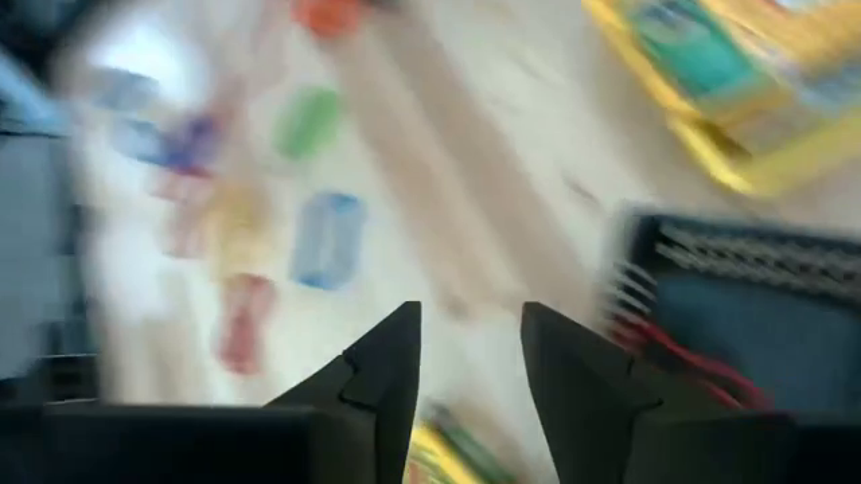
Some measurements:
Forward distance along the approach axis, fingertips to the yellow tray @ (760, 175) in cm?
roughly 6.9 centimeters

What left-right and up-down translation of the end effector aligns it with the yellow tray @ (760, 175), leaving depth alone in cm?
11.6 centimeters to the right and 2.2 centimeters up

